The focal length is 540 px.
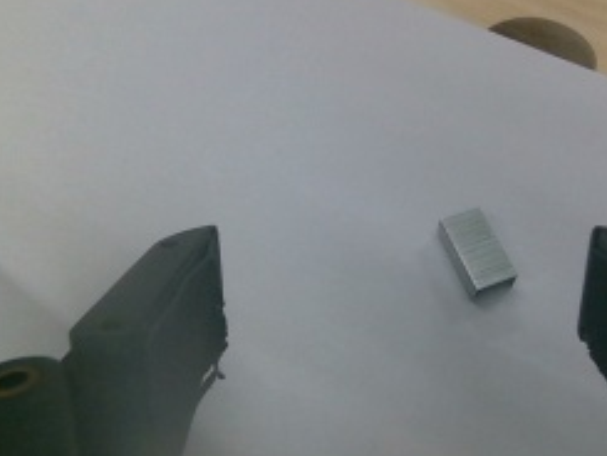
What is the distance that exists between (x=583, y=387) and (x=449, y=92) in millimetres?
105

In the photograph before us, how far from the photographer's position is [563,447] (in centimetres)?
12.5

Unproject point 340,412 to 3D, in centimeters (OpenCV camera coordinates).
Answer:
(1.0, 4.7, 13.7)

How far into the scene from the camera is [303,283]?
6.16 inches

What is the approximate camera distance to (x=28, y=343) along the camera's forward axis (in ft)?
0.522

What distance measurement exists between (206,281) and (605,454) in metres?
0.104

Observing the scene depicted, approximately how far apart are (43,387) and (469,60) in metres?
0.176

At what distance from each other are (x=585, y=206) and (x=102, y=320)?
0.141m

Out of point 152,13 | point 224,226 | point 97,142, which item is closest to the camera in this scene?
point 224,226

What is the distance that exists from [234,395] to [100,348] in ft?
0.269

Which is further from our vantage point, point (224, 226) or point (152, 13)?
point (152, 13)

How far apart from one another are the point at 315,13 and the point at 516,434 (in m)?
0.168

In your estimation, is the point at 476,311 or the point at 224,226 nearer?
the point at 476,311

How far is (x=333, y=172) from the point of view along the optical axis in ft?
0.573

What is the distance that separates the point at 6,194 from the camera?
18.8 cm

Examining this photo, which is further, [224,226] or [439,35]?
[439,35]

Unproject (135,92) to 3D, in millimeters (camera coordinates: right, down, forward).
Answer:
(-61, -50, 204)

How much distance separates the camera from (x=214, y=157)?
184 mm

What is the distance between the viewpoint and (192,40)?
0.703 ft

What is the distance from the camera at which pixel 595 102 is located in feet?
0.575

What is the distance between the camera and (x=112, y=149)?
0.628 ft

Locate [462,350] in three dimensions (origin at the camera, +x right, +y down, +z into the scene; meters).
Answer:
(0.042, 0.033, 0.140)

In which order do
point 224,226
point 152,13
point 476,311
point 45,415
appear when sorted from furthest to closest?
1. point 152,13
2. point 224,226
3. point 476,311
4. point 45,415
